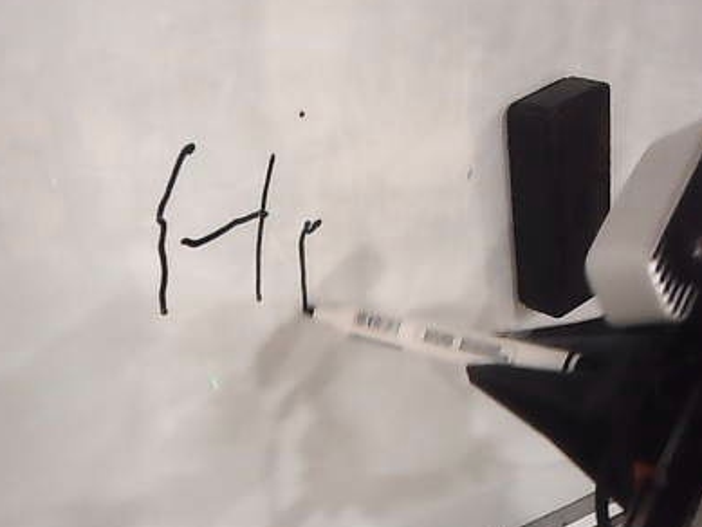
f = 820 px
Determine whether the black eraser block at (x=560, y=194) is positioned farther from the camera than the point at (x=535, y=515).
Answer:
No
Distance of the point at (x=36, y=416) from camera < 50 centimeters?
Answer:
Yes
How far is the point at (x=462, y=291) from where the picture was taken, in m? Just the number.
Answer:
0.452
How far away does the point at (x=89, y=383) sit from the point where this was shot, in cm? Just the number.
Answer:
32.9
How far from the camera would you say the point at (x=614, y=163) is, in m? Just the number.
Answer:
0.498
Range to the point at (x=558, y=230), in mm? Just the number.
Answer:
445
